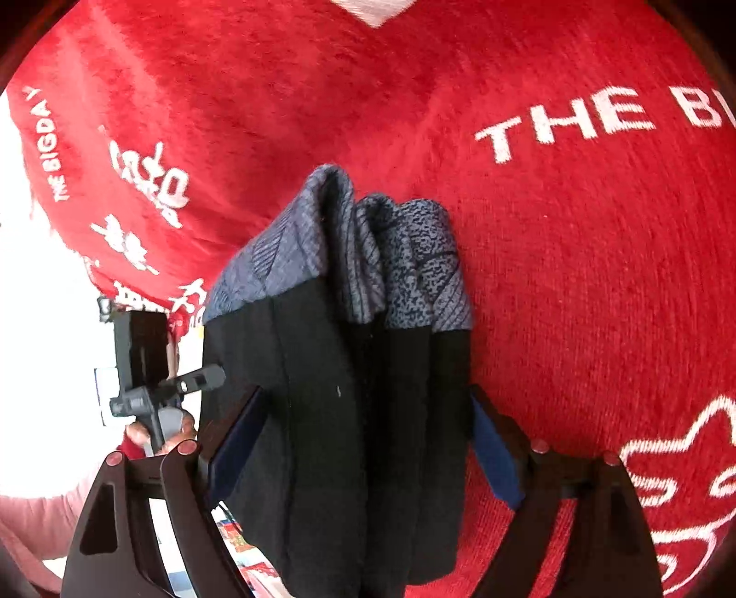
Operator: What's the z-distance of the red plush cloth near (574, 275) from the camera (centimeters)? Format: JSON
Robot: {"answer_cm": 8.2}
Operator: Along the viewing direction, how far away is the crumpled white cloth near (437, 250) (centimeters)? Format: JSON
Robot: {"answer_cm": null}
